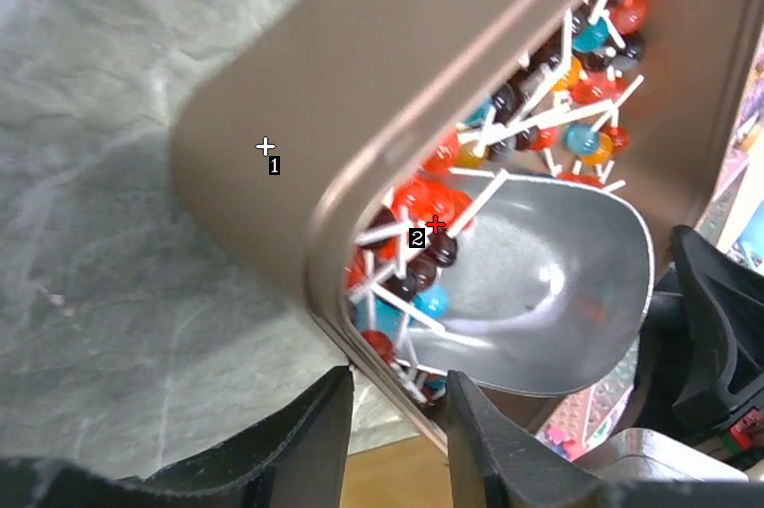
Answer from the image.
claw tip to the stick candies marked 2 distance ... 5cm.
